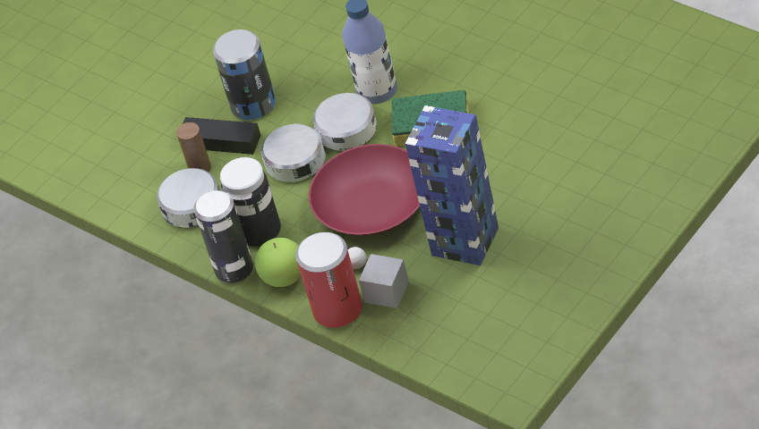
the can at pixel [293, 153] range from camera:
3.39 m
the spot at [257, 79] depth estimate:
3.44 m
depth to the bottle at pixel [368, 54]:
3.40 m
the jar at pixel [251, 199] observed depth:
3.26 m
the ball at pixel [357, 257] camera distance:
3.25 m
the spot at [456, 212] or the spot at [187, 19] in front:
The spot at [456, 212]
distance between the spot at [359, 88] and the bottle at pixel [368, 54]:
0.08 m
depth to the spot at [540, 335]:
3.15 m
